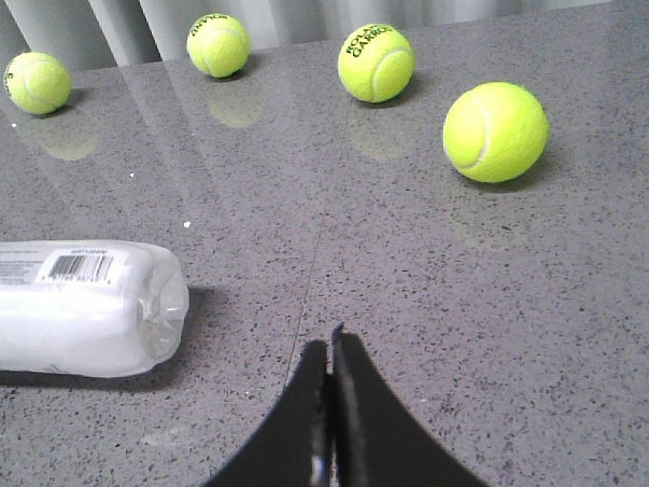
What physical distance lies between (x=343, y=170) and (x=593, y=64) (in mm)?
251

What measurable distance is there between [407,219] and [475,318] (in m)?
0.094

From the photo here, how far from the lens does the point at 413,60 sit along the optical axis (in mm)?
471

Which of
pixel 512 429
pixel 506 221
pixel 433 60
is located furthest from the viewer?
pixel 433 60

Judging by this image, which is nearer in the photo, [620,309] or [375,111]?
[620,309]

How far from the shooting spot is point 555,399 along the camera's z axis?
248mm

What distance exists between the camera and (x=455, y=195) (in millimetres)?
369

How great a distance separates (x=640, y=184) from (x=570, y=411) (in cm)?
17.8

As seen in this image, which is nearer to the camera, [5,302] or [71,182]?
[5,302]

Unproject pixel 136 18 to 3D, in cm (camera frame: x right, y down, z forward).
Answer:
(-24.3, -29.0, 68.3)

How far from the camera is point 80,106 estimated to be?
0.615 metres

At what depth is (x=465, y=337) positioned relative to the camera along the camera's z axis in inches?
11.08

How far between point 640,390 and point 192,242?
286 mm

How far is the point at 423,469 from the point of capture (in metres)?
0.067

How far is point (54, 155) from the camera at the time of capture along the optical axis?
531 mm

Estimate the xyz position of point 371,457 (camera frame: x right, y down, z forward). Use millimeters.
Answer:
(6, 28, 71)

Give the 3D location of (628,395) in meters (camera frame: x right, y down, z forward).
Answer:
(0.137, 0.069, 0.243)

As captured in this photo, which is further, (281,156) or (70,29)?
(70,29)

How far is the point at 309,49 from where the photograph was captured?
0.620 m

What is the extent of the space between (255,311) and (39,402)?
12.9cm

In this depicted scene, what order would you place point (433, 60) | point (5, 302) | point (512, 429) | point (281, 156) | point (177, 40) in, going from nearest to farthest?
point (512, 429)
point (5, 302)
point (281, 156)
point (433, 60)
point (177, 40)

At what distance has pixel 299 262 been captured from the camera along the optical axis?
348 mm

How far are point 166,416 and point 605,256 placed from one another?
0.844 ft
